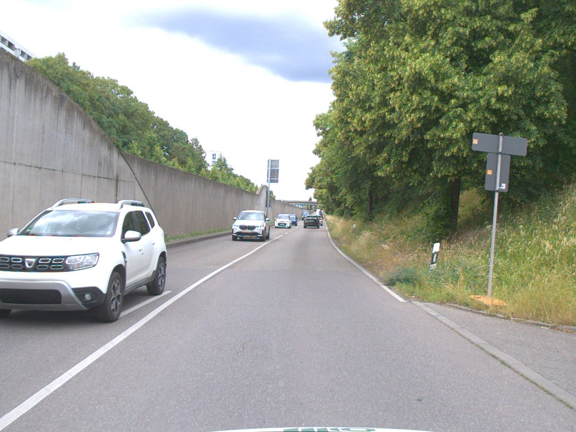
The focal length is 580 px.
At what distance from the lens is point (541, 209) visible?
1520 centimetres

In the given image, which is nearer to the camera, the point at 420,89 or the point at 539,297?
the point at 539,297

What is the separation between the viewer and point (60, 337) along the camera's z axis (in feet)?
23.1

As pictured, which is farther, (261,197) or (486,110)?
(261,197)

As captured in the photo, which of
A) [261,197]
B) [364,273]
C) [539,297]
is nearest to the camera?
[539,297]

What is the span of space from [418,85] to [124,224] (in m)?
8.43

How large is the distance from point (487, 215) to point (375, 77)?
19.4 feet

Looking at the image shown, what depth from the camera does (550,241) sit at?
12751mm

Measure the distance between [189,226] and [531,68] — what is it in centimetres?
2150

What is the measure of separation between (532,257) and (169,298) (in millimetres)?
7290

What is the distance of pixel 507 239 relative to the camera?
14.0 metres

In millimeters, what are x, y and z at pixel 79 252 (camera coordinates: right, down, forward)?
(-2892, 483, 8126)

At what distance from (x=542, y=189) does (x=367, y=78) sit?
6.27 meters

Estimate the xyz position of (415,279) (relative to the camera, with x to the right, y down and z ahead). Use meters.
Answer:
(2.80, 1.33, 12.76)

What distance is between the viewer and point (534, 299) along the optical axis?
927 centimetres

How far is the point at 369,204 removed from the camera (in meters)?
38.1

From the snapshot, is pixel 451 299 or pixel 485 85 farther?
pixel 485 85

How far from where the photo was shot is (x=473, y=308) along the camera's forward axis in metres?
9.83

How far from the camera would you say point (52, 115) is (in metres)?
15.7

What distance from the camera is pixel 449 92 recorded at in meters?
14.6

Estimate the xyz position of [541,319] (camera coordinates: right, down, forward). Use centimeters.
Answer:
(370, 144, 841)

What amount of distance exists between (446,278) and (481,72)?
23.3ft

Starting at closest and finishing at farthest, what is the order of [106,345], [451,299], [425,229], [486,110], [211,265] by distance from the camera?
1. [106,345]
2. [451,299]
3. [486,110]
4. [211,265]
5. [425,229]
